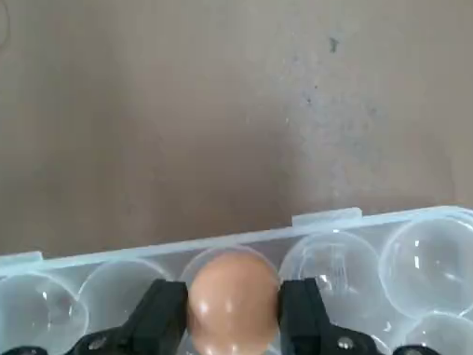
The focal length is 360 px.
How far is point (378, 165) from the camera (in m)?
0.188
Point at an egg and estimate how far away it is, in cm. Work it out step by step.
Pixel: (233, 292)
Edges: (188, 309), (276, 309)
Apparent size = 276 - 188 = 88 px
Physical size ~ 3.1 cm
Distance = focal length * physical size / apparent size = 360 * 3.1 / 88 = 12.7 cm
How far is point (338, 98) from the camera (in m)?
0.186
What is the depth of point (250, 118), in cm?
18.7
